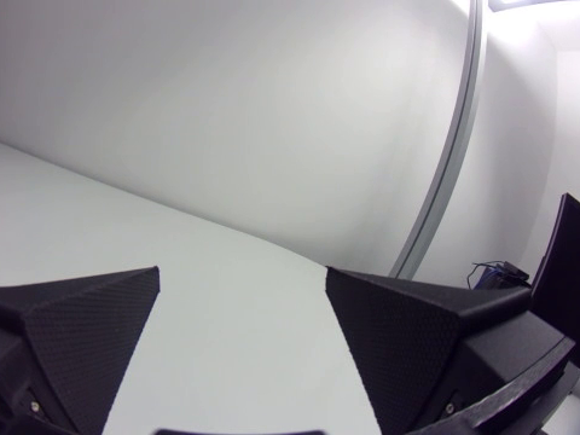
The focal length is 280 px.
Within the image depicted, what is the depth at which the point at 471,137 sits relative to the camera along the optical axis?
3.059 feet

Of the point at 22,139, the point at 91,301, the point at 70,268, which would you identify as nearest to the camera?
the point at 91,301

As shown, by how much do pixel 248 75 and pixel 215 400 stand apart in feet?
2.431

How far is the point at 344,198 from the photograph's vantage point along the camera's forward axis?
34.31 inches

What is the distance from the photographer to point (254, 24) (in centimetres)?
63.8

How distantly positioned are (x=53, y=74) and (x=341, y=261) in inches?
45.27

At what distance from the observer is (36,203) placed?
0.382m

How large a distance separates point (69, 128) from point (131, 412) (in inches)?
31.64

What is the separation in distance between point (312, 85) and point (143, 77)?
48.7 cm

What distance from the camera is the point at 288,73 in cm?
70.8

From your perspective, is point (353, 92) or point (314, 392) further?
point (353, 92)

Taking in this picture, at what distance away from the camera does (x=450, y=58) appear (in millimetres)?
804

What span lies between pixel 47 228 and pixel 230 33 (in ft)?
2.197

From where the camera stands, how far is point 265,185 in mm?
799

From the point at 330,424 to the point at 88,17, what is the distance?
1.092 m

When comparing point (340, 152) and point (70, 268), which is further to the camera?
point (340, 152)

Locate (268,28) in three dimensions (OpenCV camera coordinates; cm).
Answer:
(-4.1, -53.7, 65.1)

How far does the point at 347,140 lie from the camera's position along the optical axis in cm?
81.4

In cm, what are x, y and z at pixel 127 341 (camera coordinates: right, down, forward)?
(-5.3, 4.3, 7.4)

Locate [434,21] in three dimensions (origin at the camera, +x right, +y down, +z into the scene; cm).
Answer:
(59.1, -72.0, 74.3)

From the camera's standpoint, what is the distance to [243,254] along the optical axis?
655mm

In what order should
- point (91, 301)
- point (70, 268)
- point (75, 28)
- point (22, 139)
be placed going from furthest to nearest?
point (22, 139)
point (75, 28)
point (70, 268)
point (91, 301)
